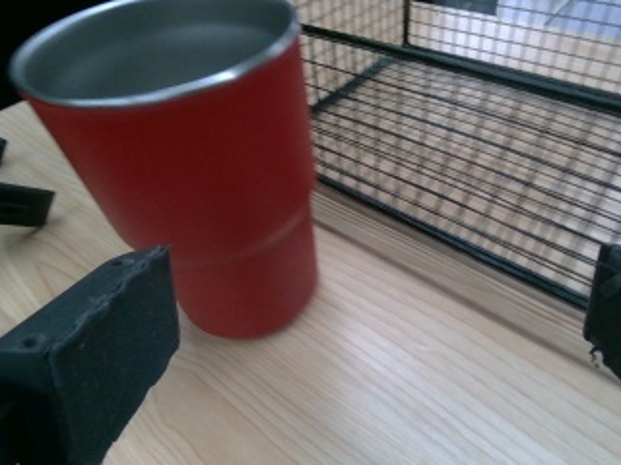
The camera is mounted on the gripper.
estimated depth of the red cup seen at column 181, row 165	12 cm
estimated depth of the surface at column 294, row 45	12 cm
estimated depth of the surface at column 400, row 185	27 cm
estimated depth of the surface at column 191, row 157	12 cm
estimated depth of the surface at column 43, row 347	6 cm
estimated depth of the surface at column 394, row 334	20 cm
